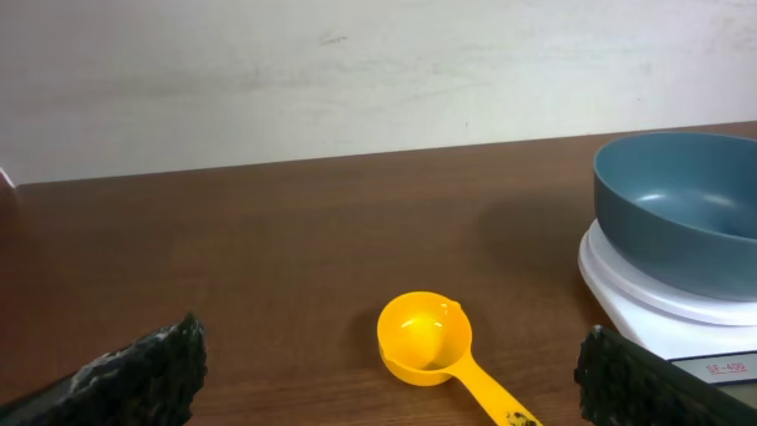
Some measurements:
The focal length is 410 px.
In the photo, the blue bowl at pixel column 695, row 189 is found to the right of the gripper.
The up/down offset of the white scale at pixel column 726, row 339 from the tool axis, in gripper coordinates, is 12.5 cm down.
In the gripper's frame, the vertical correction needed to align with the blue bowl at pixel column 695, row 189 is 7.6 cm down.
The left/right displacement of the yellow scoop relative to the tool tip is 2.0 cm to the right.
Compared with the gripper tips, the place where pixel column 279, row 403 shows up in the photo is lower.
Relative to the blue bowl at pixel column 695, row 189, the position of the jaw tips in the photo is lower.
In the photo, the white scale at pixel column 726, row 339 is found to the right of the gripper.
